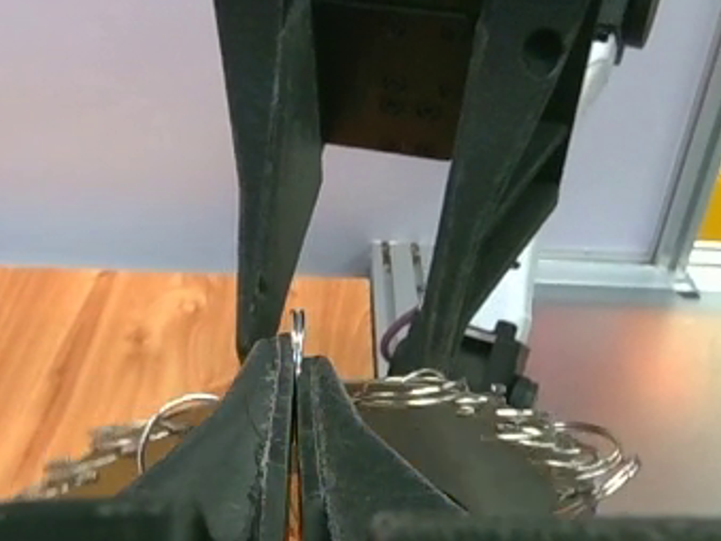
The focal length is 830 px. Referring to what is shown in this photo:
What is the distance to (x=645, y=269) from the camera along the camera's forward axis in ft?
2.79

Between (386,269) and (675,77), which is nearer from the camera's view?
(675,77)

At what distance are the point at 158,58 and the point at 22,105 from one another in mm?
142

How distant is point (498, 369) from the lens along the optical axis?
49.7 cm

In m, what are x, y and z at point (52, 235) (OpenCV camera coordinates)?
(-0.319, -0.036, 0.836)

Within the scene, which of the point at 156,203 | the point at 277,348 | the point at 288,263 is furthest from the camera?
the point at 156,203

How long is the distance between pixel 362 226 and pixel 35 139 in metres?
0.33

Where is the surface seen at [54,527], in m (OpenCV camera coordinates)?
(-0.013, 0.011, 0.033)

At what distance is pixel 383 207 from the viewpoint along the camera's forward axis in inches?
33.14

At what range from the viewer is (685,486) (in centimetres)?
62.0

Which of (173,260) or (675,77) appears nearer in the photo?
(675,77)

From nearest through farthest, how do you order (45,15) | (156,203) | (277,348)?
(277,348)
(45,15)
(156,203)

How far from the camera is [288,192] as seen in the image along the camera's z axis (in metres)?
0.20

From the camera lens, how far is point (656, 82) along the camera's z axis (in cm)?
76.0

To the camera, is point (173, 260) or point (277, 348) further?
point (173, 260)

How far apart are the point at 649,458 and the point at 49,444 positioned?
0.45 meters

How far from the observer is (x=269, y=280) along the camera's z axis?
0.620ft

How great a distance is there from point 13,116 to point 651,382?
0.62m

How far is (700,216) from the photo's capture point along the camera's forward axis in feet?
2.71

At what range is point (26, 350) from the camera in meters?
0.69

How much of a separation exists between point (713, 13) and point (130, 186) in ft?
1.81

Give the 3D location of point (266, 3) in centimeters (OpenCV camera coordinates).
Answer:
(-2.0, -5.8, 17.8)

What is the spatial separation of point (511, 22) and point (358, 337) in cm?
57.7
